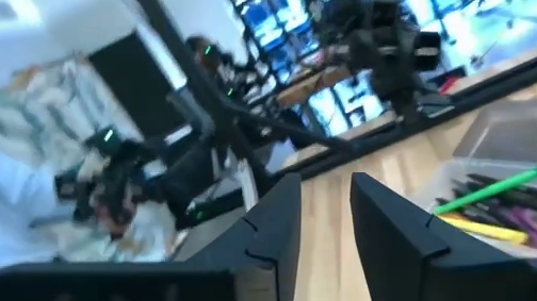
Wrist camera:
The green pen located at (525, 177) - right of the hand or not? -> Yes.
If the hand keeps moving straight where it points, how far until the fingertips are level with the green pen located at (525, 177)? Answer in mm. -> 274 millimetres.
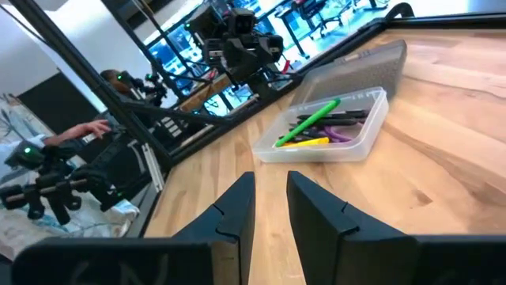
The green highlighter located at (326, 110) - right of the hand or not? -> Yes.
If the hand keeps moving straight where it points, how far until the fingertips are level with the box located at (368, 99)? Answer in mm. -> 309 millimetres.
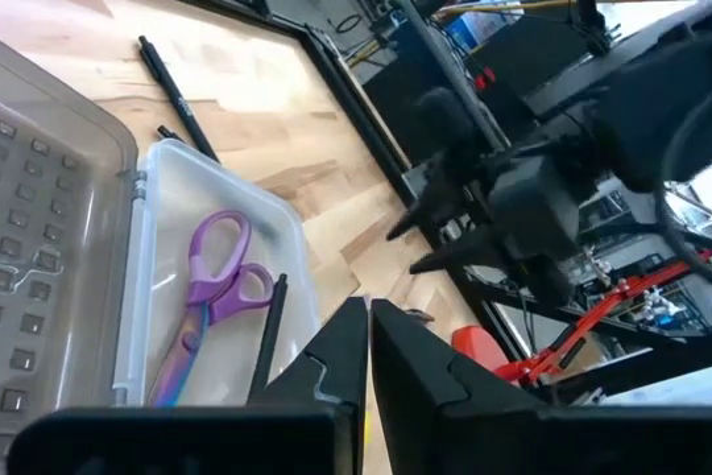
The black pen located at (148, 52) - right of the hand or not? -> No.
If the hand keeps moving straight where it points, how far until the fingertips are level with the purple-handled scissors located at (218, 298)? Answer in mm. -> 148 millimetres.
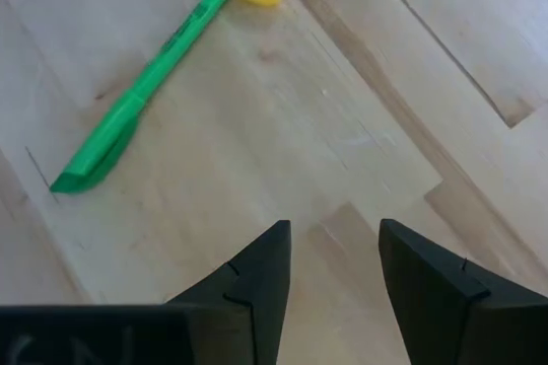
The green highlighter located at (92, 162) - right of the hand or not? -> No.
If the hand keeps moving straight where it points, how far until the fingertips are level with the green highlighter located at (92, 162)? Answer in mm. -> 62 millimetres.
